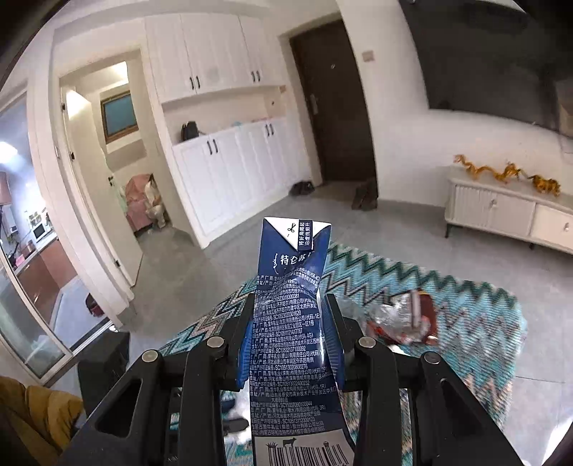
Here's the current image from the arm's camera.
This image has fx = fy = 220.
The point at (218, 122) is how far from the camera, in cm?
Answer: It's about 193.7 cm away.
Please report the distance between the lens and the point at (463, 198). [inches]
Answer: Roughly 39.2 in from the viewpoint.
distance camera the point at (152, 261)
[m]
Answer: It's about 1.982 m away.
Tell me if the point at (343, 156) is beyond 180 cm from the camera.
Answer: Yes.
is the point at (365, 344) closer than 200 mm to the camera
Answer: Yes.
